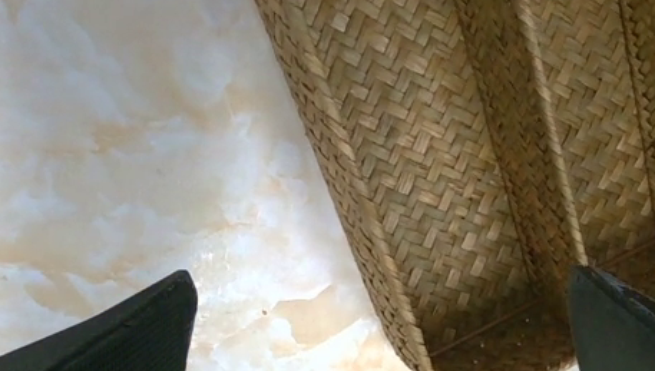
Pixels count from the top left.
What's the range from the camera to the point at (417, 258), in centimetres? A rough figure will do.
=> Around 31 centimeters.
how far the point at (627, 83) from the point at (417, 258)
[centimetres] A rough figure will do.
=> Around 14 centimeters.
camera to the point at (492, 225) distance pls
[centimetres] A rough figure will do.
=> Around 31 centimeters.
need distance the point at (138, 234) to the point at (492, 225)
[centimetres] A rough figure will do.
=> Around 17 centimeters.
I'm trying to figure out if the point at (331, 131) or the point at (652, 10) is closer to the camera. Which?
=> The point at (331, 131).
Give me the range from the camera to the point at (627, 83). [centimetres] A rough figure will do.
=> Around 31 centimeters.
Is the separation between the point at (138, 234) and the camera under 10 centimeters?
=> No.
Looking at this photo, what's the depth of the point at (373, 287), in centimetres? A rough figure will do.
=> Around 27 centimeters.
